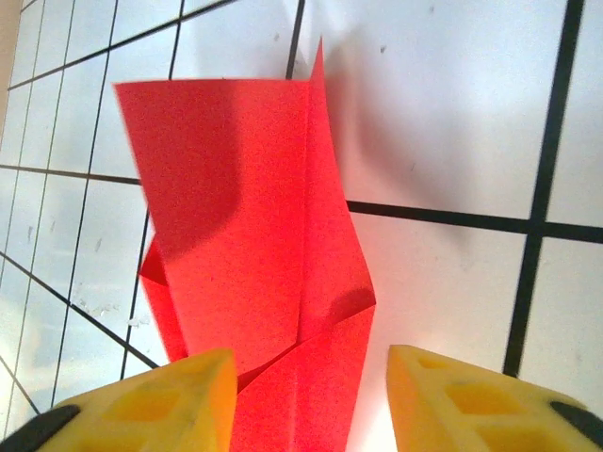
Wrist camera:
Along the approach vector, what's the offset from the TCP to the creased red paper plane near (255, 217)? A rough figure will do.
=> Looks like 5 cm.
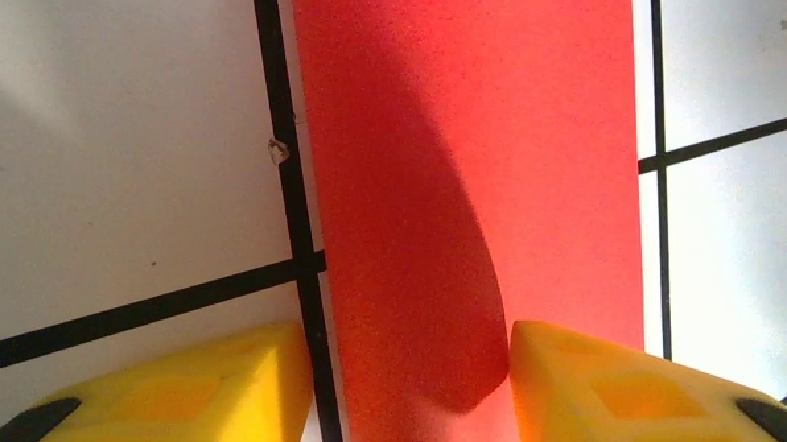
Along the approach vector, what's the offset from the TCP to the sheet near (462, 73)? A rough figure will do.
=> Looks like 3 cm.
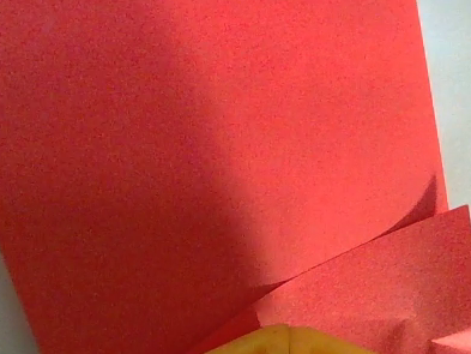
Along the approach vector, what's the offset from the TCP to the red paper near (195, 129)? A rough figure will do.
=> Looks like 1 cm.
